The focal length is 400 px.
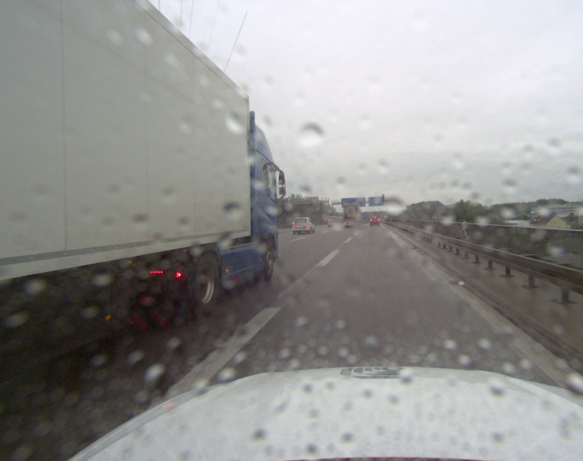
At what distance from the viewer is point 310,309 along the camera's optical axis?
6812mm

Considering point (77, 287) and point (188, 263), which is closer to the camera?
point (77, 287)

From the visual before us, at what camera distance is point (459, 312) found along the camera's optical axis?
5.88 m

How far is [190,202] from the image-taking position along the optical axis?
5900 millimetres

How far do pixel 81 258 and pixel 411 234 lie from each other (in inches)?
1067

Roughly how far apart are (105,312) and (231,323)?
237 cm

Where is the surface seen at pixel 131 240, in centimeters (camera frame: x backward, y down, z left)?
(-452, 9, 160)

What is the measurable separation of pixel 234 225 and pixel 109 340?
3960mm

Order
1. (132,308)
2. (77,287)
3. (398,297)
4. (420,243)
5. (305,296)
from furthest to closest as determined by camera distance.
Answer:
(420,243) → (305,296) → (398,297) → (132,308) → (77,287)

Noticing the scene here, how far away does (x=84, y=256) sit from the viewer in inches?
141

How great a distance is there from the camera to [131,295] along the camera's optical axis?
13.7ft

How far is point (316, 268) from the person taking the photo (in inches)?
487

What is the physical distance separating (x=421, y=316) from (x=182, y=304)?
133 inches

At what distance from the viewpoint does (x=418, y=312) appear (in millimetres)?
6136

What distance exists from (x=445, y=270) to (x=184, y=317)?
8270 mm

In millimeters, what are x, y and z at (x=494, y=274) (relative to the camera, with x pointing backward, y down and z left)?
(-8582, 1025, -4735)

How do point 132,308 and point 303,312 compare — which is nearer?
point 132,308

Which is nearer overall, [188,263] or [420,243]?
[188,263]

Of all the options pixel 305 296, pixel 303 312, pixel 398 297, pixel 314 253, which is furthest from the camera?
pixel 314 253

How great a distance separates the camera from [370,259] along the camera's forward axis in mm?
14481

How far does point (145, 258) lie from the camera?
4.92 m

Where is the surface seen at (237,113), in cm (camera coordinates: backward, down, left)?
(-822, -231, 101)

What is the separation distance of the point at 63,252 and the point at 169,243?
1.71 metres
